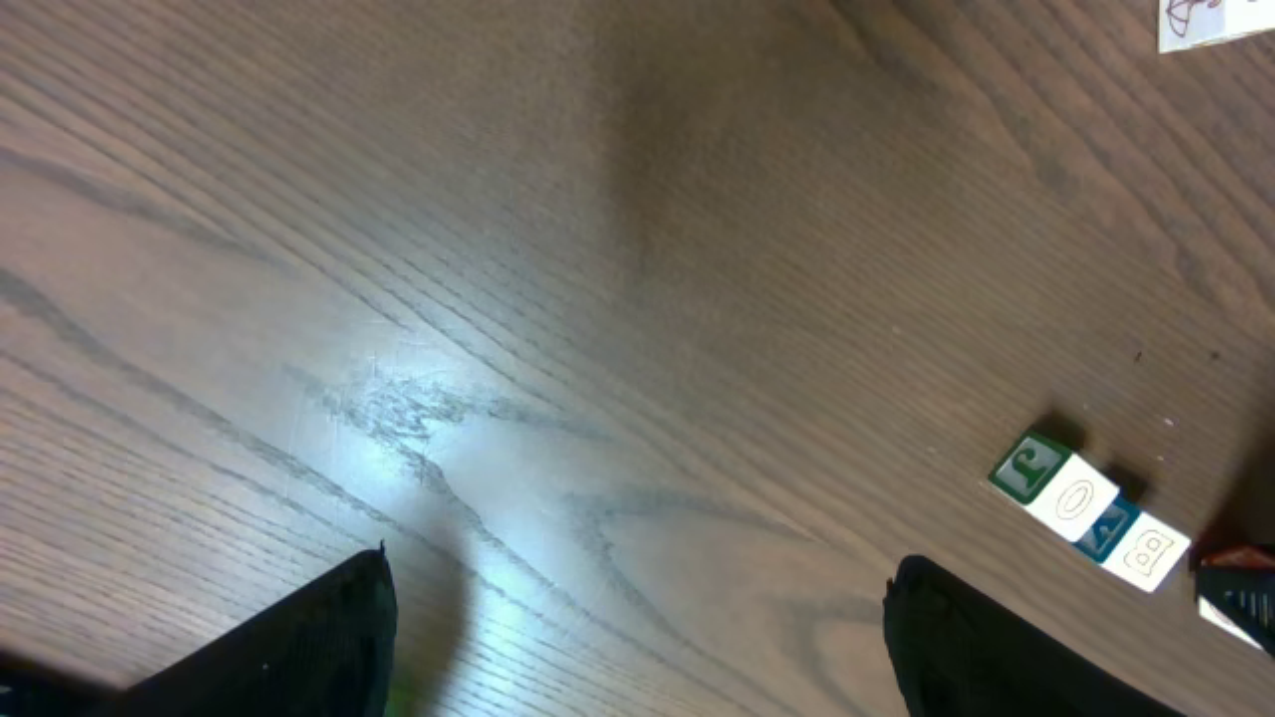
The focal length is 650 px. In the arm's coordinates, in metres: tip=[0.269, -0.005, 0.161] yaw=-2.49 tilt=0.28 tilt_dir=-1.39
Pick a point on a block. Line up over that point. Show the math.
Block: pixel (1152, 546)
Going straight down, the gripper lands at: (585, 357)
Gap right in the picture ≈ 0.241 m
Gap up in the picture ≈ -0.081 m
Picture right, in the arm's axes = (cos(yaw), sin(yaw)) = (cos(-2.49), sin(-2.49)) = (-0.795, -0.606)
Picture up, in the arm's axes = (-sin(yaw), cos(yaw)) = (0.606, -0.795)
Move = gap right · picture right + gap up · picture up = 0.241 · (-0.795, -0.606) + (-0.081) · (0.606, -0.795) = (-0.241, -0.082) m
New position = tip + move = (0.269, -0.005) + (-0.241, -0.082) = (0.028, -0.087) m
Length of the move = √((-0.241)² + (-0.082)²) = 0.255 m
Lined up to begin with (within 0.02 m)? 0.255 ≥ 0.02, so no
